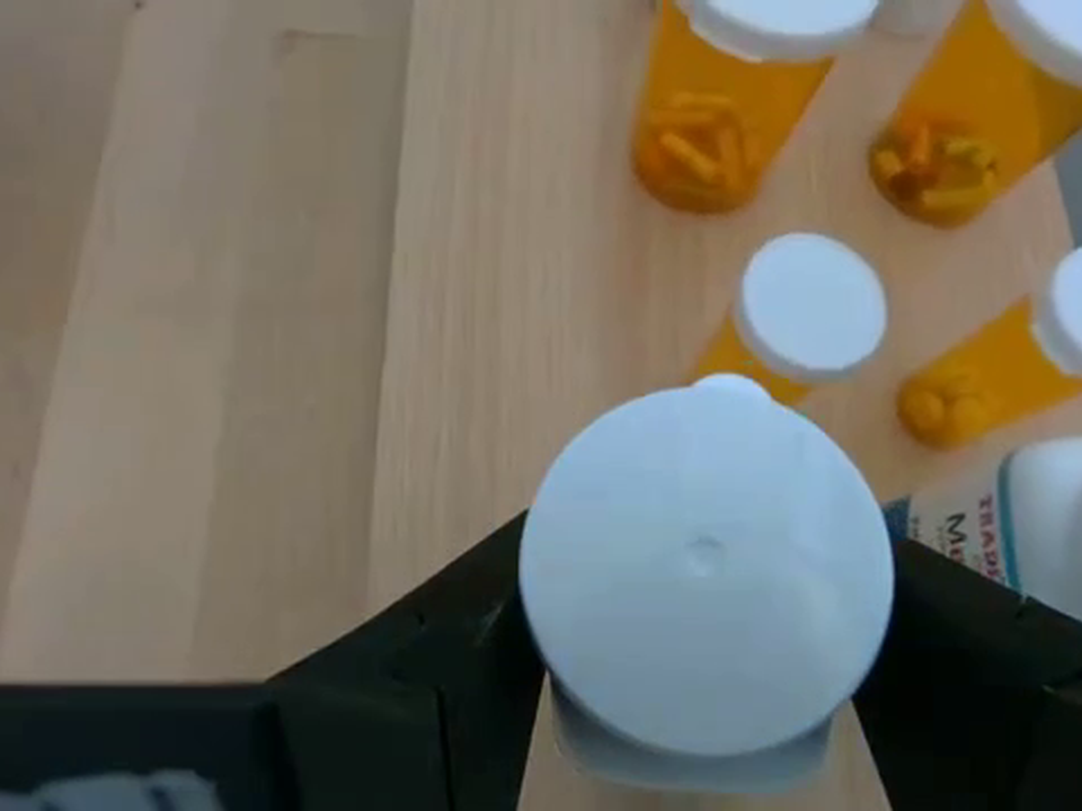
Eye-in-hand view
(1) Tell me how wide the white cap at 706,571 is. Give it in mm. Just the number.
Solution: 40
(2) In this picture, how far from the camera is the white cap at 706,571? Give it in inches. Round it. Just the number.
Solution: 3
